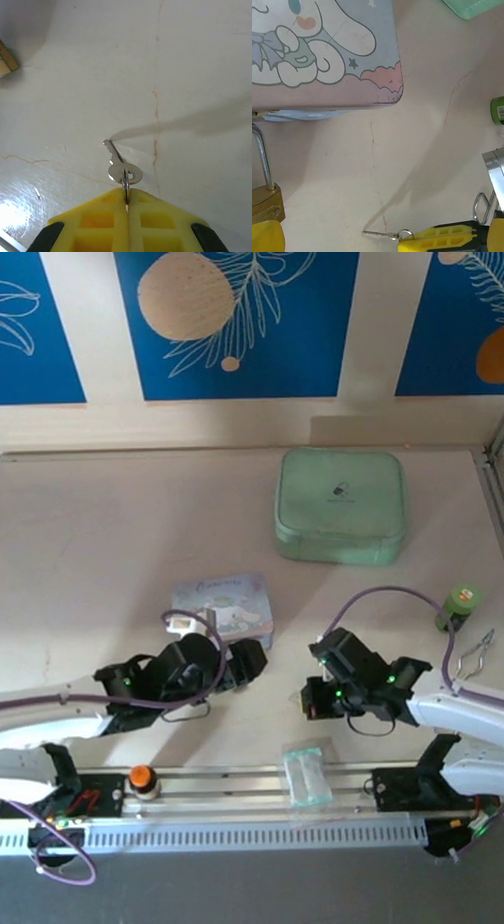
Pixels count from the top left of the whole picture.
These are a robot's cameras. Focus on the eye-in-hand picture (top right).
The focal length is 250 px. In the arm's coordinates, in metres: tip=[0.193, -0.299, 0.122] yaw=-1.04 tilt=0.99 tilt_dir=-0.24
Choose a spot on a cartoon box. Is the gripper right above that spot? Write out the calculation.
Cartoon box: at (284, 43)
Spot straight below the gripper: (281, 213)
Offset right in the picture ≈ -0.030 m
Offset up in the picture ≈ 0.076 m
Picture right, in the arm's axes = (cos(yaw), sin(yaw)) = (cos(-1.04), sin(-1.04)) = (0.506, -0.862)
Picture up, in the arm's axes = (-sin(yaw), cos(yaw)) = (0.862, 0.506)
Move = offset right * picture right + offset up * picture up = -0.030 * (0.506, -0.862) + 0.076 * (0.862, 0.506) = (0.050, 0.064) m
Goal = tip + move = (0.193, -0.299) + (0.050, 0.064) = (0.243, -0.235) m
Distance to move = sqrt(0.050^2 + 0.064^2) = 0.081 m
Lined up (within 0.02 m)? 0.081 >= 0.02, so no
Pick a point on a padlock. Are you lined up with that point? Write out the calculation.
Padlock: at (254, 207)
Spot straight below the gripper: (281, 213)
Offset right in the picture ≈ -0.018 m
Offset up in the picture ≈ 0.005 m
Picture right, in the arm's axes = (cos(yaw), sin(yaw)) = (cos(-1.04), sin(-1.04)) = (0.506, -0.862)
Picture up, in the arm's axes = (-sin(yaw), cos(yaw)) = (0.862, 0.506)
Move = offset right * picture right + offset up * picture up = -0.018 * (0.506, -0.862) + 0.005 * (0.862, 0.506) = (-0.005, 0.018) m
Goal = tip + move = (0.193, -0.299) + (-0.005, 0.018) = (0.188, -0.281) m
Distance to move = sqrt((-0.005)^2 + 0.018^2) = 0.019 m
Lined up (within 0.02 m)? 0.019 < 0.02, so yes
